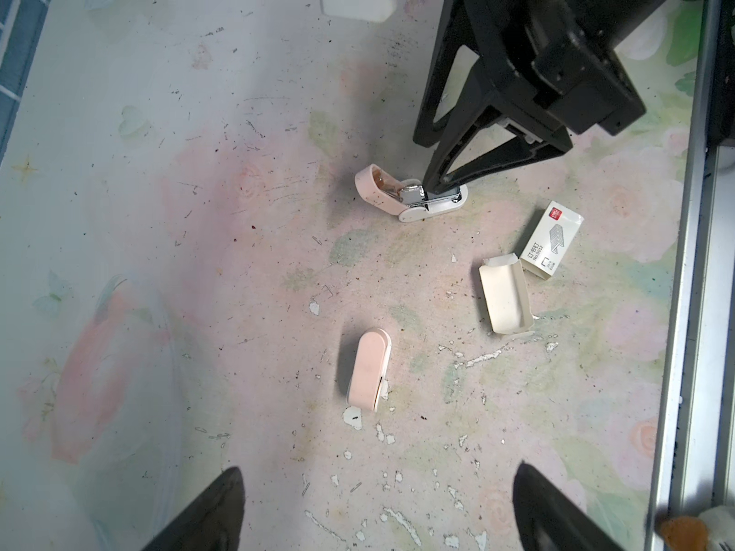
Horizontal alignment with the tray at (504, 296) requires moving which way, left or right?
right
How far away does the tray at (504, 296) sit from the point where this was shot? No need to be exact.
274 mm
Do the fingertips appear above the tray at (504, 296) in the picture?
no
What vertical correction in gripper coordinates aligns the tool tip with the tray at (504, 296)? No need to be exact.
down: 32 mm
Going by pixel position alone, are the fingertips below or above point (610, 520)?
above
